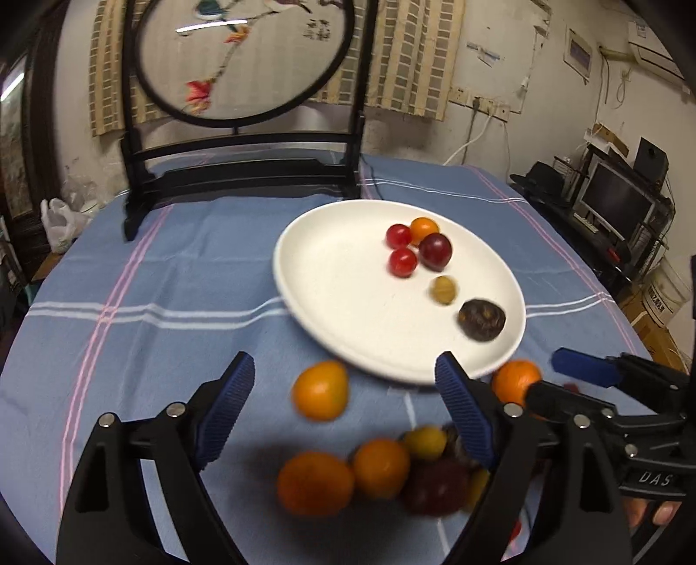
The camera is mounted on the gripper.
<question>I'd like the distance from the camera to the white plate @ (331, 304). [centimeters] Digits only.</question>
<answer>23.4</answer>
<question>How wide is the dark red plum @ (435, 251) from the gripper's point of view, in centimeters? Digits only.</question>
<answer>3.8</answer>
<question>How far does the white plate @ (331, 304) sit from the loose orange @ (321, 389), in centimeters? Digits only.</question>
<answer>9.3</answer>
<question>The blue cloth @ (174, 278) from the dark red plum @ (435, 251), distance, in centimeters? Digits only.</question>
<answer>27.7</answer>
